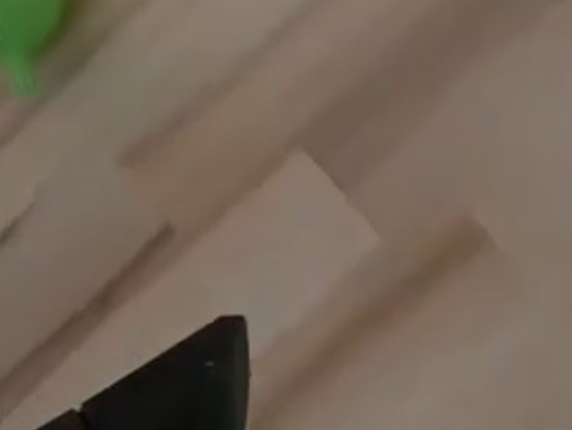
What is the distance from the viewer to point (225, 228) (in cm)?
24.6

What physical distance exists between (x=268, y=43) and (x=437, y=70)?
0.056 meters

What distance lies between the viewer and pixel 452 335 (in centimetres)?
23.0

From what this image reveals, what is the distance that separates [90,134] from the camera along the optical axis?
25.6cm

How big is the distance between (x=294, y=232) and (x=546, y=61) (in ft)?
0.319

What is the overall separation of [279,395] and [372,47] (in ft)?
0.392

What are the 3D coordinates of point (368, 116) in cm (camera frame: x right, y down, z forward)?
(2.7, -3.2, 23.2)

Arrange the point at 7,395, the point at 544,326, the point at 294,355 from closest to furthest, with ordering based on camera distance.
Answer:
the point at 544,326, the point at 294,355, the point at 7,395

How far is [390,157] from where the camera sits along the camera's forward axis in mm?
231

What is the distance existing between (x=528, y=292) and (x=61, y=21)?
0.596 ft

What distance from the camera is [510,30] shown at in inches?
8.65

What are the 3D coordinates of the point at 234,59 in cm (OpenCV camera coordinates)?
(-1.6, -5.1, 24.2)

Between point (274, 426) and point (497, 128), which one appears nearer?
point (497, 128)

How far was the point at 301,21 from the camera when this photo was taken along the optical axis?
236mm

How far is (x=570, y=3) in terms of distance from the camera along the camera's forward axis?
215 millimetres

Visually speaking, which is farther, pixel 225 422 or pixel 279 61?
pixel 279 61

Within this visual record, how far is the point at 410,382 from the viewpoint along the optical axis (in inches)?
9.21

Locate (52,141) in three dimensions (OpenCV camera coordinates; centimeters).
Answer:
(-8.0, -2.5, 26.0)

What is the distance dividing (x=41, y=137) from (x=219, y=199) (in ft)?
0.222

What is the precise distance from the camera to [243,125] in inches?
9.56

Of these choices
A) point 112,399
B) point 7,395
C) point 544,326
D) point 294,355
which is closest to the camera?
point 112,399

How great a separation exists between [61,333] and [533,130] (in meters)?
0.176
